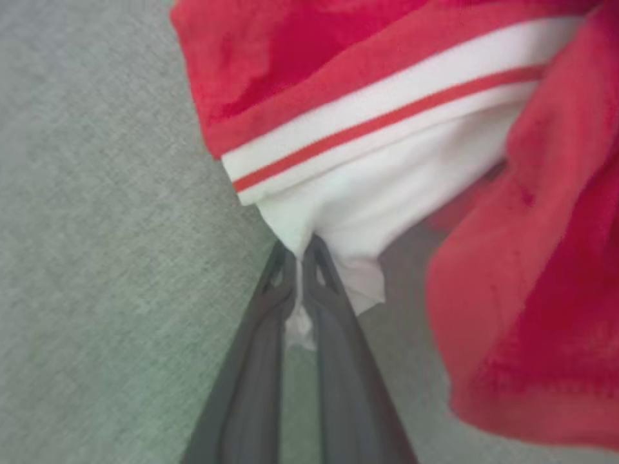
Question: How far off is point (169,224) from whoever took this picture?
Answer: ~10.2 centimeters

Question: depth from camera for point (127,314)
Answer: ~10.1 centimeters

Question: Distance of point (86,423) from the lens?
Answer: ~10.0 centimeters

Question: I'd like to know the distance between point (169,224) and point (41,58).
Answer: ~7.6 centimeters

Question: Camera-to-point (392,317) range?
Answer: ~10.6 centimeters

Question: Give an estimate of the distance between point (127,314) and point (90,341).
Answer: ~1.5 centimeters

